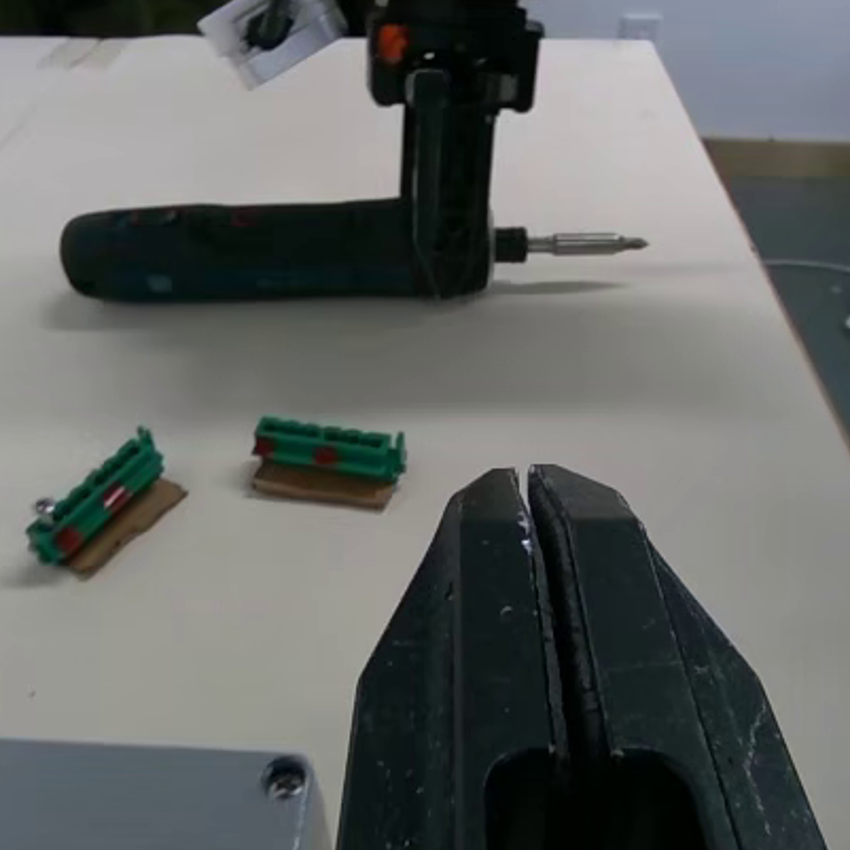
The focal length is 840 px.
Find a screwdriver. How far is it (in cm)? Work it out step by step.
Pixel: (196, 251)
Edge pixels: (62, 254), (645, 243)
Apparent size = √((645 − 62)² + (254 − 243)²) = 583 px
Actual size ≈ 24.0 cm
Distance from the camera = focal length × actual size / apparent size = 840 × 24.0 / 583 = 34.6 cm
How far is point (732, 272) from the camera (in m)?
0.37
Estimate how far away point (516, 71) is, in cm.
27.4
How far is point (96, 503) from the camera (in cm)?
24.0
